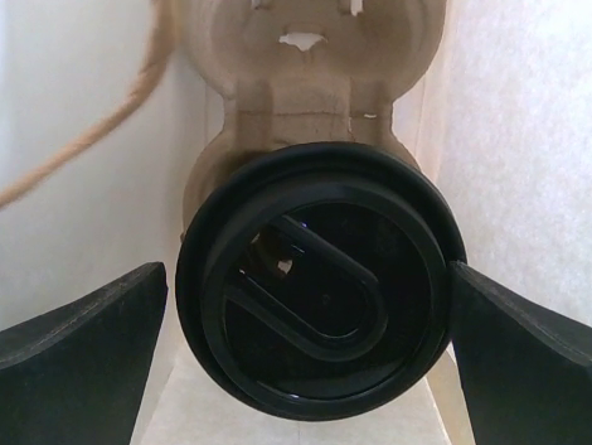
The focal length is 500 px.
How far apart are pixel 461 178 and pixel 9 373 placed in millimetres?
207

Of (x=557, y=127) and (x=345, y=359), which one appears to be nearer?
(x=345, y=359)

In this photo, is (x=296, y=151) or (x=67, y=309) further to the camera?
(x=296, y=151)

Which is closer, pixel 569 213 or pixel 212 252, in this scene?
pixel 212 252

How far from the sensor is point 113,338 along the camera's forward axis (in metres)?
0.112

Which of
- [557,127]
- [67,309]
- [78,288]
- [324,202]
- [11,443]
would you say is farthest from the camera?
[78,288]

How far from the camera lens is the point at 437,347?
0.457ft

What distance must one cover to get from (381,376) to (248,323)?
0.134 ft

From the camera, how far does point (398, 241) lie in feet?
0.440

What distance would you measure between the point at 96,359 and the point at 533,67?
0.633ft

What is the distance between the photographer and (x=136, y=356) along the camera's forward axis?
0.126 meters

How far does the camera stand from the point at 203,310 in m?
0.131

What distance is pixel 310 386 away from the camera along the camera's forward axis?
0.468 feet

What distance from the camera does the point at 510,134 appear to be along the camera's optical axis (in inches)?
8.38

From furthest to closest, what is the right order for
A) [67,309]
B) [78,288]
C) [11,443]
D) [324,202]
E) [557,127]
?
1. [78,288]
2. [557,127]
3. [324,202]
4. [67,309]
5. [11,443]

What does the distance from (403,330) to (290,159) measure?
58 mm

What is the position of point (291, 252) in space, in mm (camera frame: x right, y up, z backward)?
(-1, -8, -135)

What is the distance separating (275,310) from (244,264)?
15 millimetres

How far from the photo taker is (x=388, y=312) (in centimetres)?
13.9

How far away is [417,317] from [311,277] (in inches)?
1.26

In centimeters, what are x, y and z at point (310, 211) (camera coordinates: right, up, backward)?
(0.4, 0.3, -13.3)

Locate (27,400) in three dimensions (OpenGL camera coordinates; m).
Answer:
(-0.042, -0.028, -0.079)

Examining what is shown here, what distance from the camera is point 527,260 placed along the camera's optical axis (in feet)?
0.713
